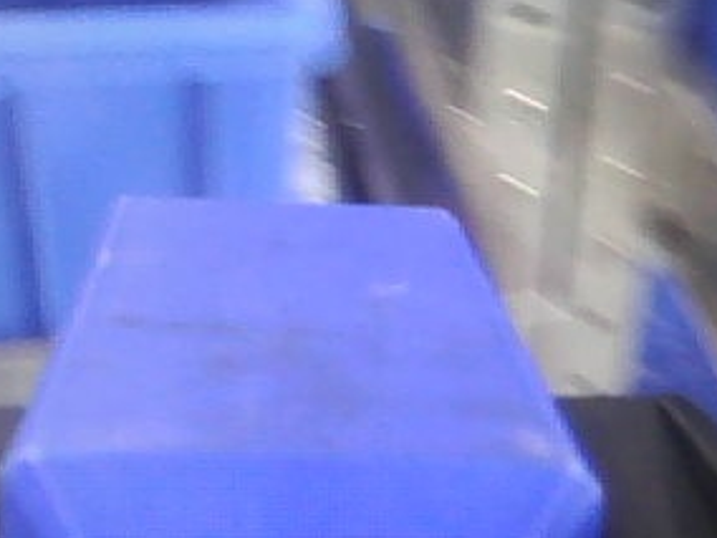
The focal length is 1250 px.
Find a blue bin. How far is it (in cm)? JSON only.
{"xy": [301, 501], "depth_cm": 8.0}
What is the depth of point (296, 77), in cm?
44.7
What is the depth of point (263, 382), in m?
0.090
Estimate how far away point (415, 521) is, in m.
0.080
